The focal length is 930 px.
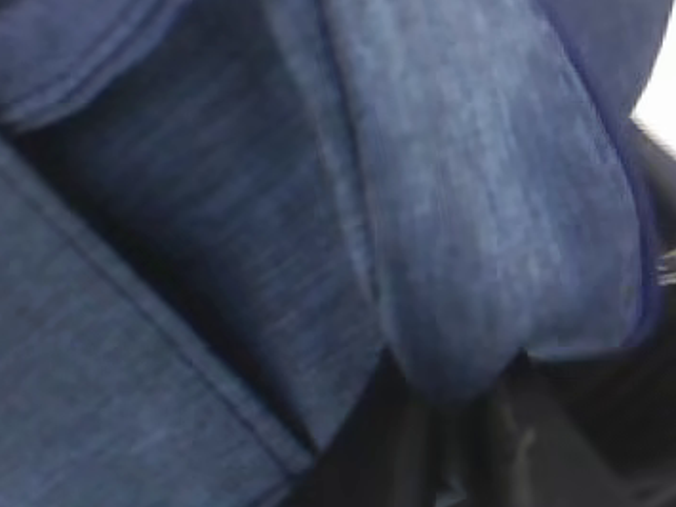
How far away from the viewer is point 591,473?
8.6 cm

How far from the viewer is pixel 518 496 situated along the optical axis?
8.2cm

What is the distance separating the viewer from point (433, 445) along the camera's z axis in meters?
0.096

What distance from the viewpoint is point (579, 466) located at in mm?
88

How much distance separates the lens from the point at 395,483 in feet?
0.283

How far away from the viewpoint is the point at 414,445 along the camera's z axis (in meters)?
0.092

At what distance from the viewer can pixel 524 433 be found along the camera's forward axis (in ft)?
0.301

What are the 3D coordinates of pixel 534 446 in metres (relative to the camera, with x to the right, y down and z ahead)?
(0.019, 0.018, 0.089)

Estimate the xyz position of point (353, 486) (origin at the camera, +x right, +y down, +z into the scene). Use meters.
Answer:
(0.002, 0.020, 0.086)

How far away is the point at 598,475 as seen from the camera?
8.6cm

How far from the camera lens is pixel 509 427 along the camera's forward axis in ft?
0.306
